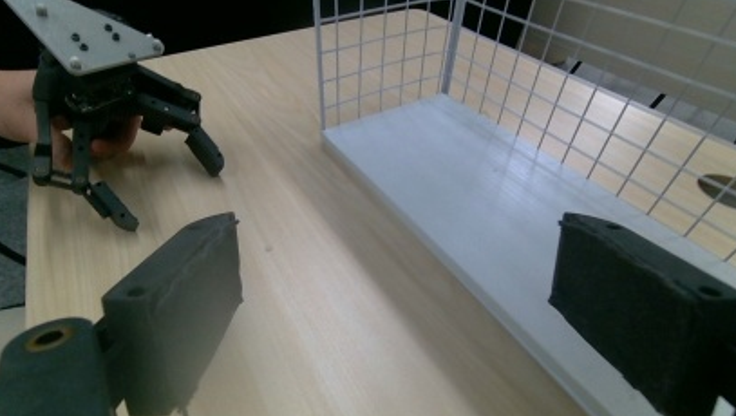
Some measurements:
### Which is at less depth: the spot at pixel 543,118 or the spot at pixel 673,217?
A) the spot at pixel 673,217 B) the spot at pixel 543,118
A

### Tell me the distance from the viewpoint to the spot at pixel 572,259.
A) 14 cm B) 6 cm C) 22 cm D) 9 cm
D

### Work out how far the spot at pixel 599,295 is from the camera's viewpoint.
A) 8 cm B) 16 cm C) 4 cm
A

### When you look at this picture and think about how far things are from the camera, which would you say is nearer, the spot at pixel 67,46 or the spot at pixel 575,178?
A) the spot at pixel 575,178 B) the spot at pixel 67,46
B

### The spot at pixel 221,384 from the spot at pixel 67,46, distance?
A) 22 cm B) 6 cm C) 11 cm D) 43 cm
A

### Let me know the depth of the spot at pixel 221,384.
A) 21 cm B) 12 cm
A

